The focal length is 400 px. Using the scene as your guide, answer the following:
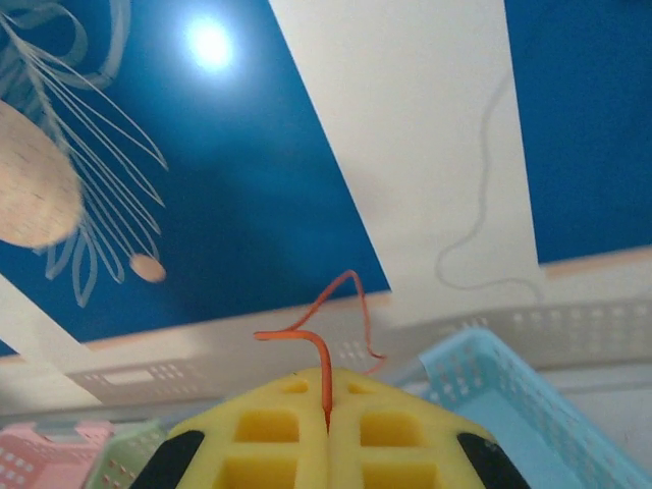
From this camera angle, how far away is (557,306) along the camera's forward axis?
1.132 feet

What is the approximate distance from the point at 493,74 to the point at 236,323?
13.09 inches

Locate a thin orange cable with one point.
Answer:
(326, 357)

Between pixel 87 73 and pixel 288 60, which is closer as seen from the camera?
pixel 288 60

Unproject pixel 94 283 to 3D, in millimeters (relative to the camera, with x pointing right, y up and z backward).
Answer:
(-248, -42, -429)

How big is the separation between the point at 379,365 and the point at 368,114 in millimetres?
279

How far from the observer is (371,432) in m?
0.073

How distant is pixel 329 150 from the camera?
28.7 centimetres

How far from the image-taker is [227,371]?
49.6 cm

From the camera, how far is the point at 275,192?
31.7 centimetres

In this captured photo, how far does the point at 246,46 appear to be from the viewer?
251mm

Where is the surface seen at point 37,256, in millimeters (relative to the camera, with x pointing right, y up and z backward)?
(-300, -12, -415)

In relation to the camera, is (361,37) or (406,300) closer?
(361,37)

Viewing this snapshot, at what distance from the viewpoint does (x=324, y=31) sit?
23.9cm

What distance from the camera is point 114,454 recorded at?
1.365 feet

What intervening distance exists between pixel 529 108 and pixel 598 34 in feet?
0.159

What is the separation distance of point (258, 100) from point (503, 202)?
190 millimetres

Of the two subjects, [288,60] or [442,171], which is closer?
[288,60]
